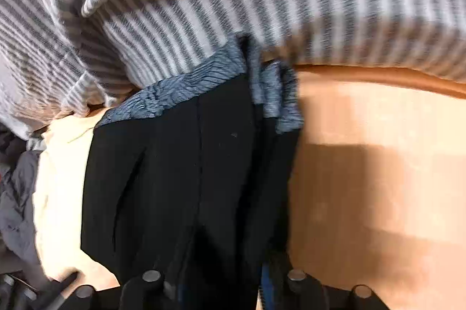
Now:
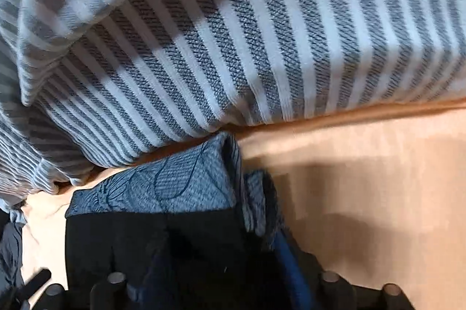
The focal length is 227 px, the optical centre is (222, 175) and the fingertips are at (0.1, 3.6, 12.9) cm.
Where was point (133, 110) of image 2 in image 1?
[199, 27]
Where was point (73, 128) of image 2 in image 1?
[128, 42]
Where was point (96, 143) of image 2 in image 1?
[148, 58]
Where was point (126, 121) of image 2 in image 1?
[189, 37]
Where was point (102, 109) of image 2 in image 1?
[168, 23]
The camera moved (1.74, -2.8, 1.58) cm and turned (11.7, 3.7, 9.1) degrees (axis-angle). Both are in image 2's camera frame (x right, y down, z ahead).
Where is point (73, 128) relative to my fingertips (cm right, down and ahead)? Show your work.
Match in image 1: (128, 42)
Lens distortion: too large to triangulate
Depth by eye ≈ 17.6 cm
Right of the camera ≈ -14.0 cm
Down from the camera ≈ -4.4 cm
Offset = (right, down, depth) − fingertips = (-14.0, -4.4, 17.6) − (0.1, 3.6, 12.9) = (-14.1, -8.0, 4.7) cm
Between the fingers? no
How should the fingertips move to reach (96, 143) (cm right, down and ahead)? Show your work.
Match in image 1: (148, 58)
Lens distortion: too large to triangulate
Depth by eye ≈ 19.5 cm
Right of the camera ≈ -12.3 cm
Down from the camera ≈ -3.2 cm
Offset = (right, down, depth) − fingertips = (-12.3, -3.2, 19.5) − (0.1, 3.6, 12.9) = (-12.4, -6.8, 6.6) cm
Between the fingers? no
